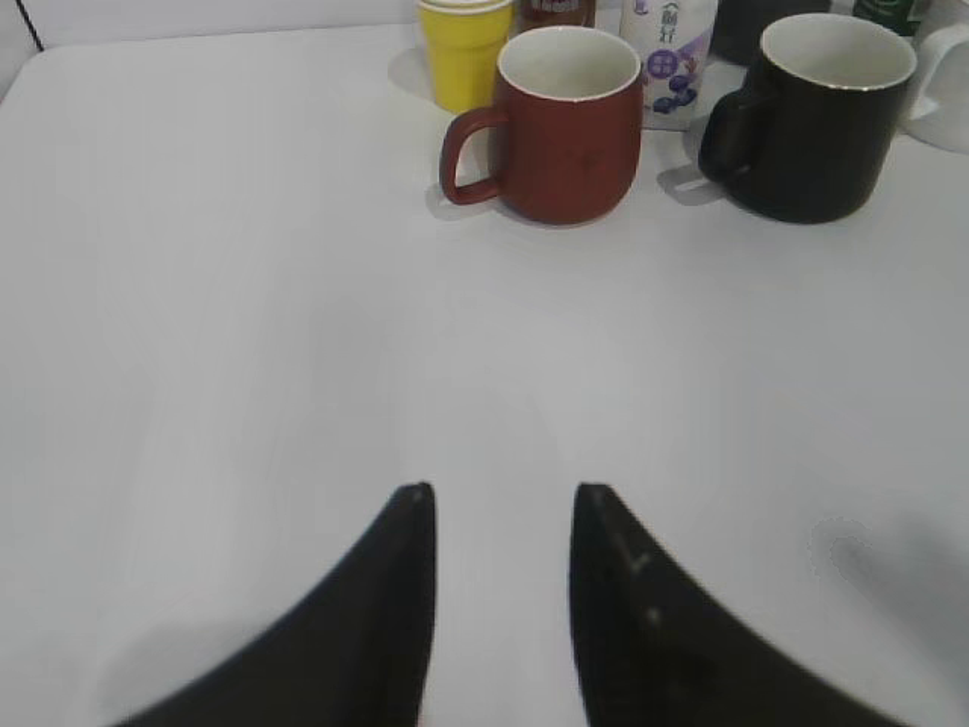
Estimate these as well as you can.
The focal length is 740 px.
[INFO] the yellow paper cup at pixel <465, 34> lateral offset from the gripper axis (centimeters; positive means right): -2
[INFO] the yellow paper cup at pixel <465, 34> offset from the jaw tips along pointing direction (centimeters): 40
